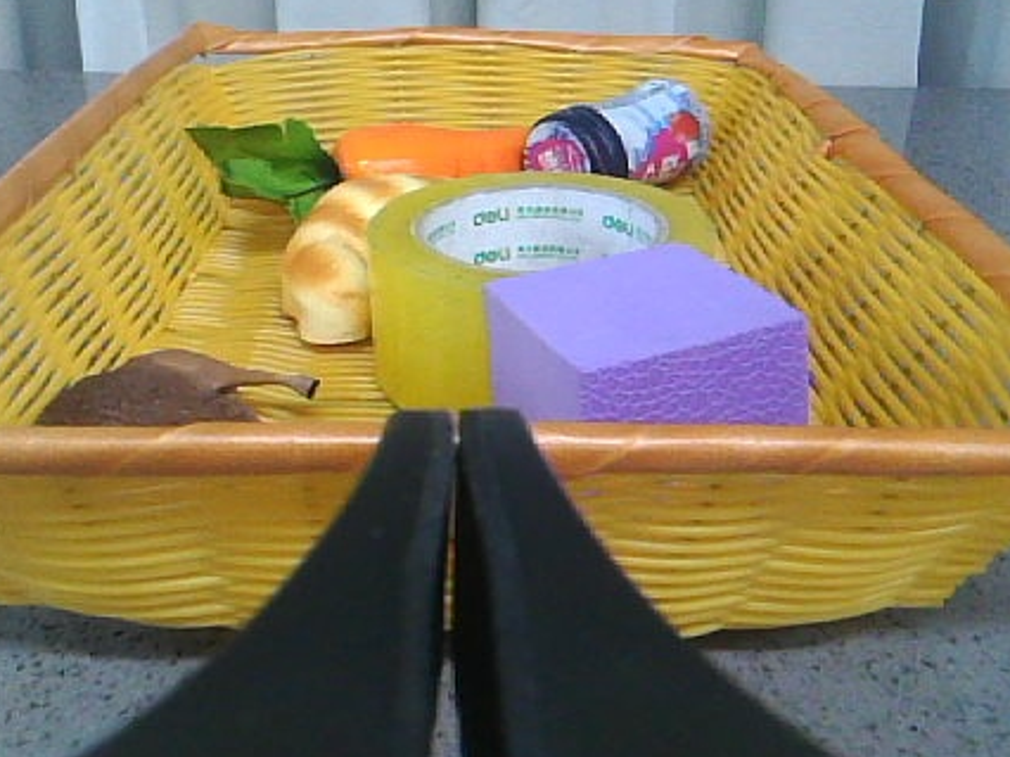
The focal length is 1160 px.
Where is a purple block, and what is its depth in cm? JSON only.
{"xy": [638, 335], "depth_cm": 26.7}
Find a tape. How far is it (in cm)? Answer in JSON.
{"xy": [418, 331], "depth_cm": 34.2}
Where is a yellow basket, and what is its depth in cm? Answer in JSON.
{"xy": [975, 399], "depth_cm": 29.0}
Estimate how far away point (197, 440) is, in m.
0.210
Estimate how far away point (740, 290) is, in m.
0.288
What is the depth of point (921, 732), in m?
0.252
